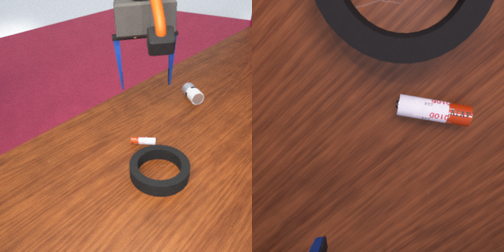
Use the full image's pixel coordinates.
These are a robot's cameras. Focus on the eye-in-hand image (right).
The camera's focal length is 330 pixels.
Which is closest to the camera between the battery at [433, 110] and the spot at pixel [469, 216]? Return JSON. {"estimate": "battery at [433, 110]"}
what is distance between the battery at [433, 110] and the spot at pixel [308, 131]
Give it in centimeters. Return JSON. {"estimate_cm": 9.3}
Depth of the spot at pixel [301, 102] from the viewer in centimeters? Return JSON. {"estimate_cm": 23.9}
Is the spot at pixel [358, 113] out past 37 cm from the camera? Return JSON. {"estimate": false}
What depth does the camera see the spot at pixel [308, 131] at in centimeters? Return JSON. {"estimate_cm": 24.8}
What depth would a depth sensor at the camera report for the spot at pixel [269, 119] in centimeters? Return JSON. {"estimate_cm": 24.6}
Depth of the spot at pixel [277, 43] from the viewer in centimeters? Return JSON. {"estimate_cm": 22.5}
